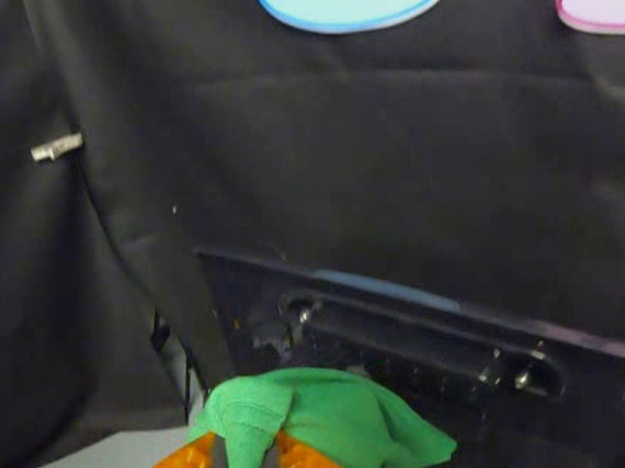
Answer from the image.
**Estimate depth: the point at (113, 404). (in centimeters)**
104.6 centimeters, roughly.

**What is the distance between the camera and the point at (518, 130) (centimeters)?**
Looks like 53.8 centimeters.

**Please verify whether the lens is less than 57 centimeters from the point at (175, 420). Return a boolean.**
False

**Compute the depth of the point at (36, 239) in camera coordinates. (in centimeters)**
The point at (36, 239) sits about 83.5 centimeters away.

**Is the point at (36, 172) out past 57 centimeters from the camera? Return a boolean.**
True

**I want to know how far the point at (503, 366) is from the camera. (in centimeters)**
Maybe 24.5 centimeters.

